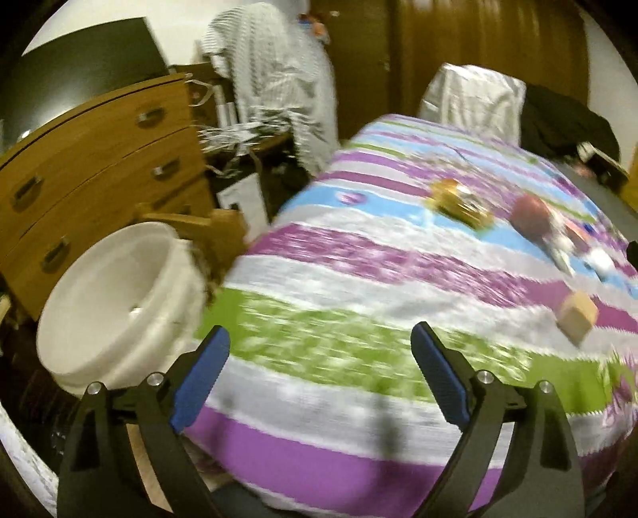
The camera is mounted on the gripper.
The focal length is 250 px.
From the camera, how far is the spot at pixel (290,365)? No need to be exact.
16 cm
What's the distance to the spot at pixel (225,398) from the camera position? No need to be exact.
14 cm
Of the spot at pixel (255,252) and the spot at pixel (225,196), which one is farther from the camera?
the spot at pixel (225,196)
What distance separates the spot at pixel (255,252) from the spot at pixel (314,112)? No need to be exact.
150 cm
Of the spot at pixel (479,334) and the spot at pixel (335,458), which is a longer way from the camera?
the spot at pixel (479,334)
